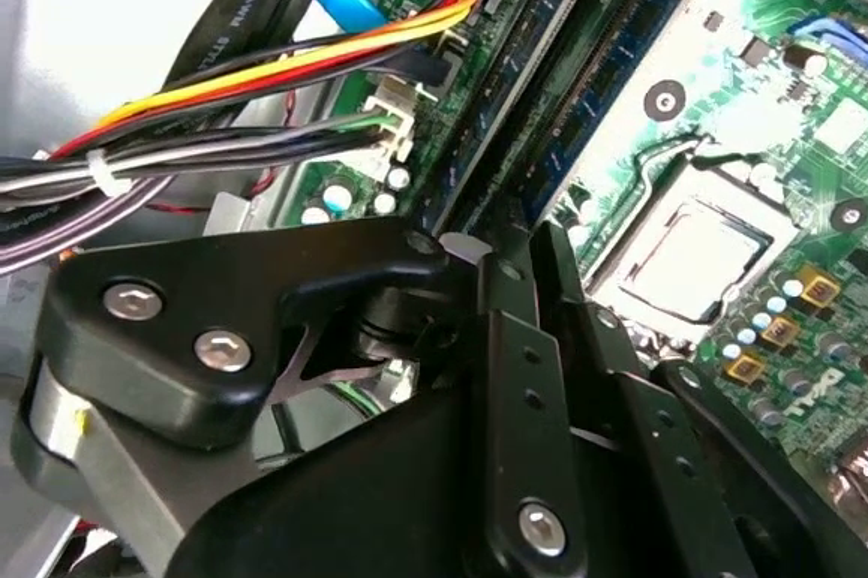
What's the grasp width for the processor socket? [centimetres] A rough figure will do. Spell it out.

five centimetres

